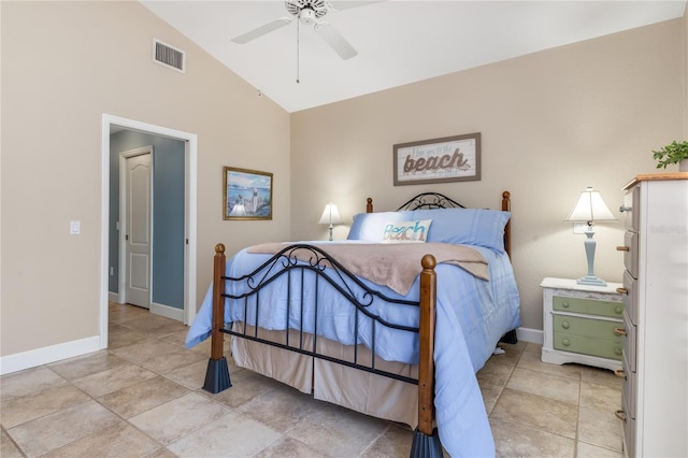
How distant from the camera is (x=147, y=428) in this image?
1.86m

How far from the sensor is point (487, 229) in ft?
9.94

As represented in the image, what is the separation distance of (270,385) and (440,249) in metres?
1.43

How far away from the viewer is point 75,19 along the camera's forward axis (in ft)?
9.66

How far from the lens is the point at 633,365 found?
1404mm

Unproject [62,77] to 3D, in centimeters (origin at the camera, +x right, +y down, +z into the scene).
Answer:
(-227, -122, 288)

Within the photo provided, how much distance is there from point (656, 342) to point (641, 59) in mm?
2618

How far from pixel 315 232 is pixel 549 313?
290 centimetres

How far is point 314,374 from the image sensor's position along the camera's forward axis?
80.4 inches

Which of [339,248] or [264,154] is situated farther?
[264,154]

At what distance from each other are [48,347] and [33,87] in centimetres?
202

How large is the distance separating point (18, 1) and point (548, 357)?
481cm

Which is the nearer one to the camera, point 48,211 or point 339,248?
point 339,248

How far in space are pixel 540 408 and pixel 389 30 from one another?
3134mm

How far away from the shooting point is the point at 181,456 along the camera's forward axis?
1634 millimetres

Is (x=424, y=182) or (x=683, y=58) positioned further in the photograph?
(x=424, y=182)

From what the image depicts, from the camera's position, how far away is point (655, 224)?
132 cm

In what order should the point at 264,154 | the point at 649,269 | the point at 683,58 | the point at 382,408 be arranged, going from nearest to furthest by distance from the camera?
the point at 649,269 → the point at 382,408 → the point at 683,58 → the point at 264,154

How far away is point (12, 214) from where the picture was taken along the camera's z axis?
104 inches

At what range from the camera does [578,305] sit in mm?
2672

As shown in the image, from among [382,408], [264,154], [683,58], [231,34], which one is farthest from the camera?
[264,154]

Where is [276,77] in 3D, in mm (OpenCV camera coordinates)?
(-799, -1797, 4258)

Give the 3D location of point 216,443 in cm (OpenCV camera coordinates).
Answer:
(-62, 104, 173)
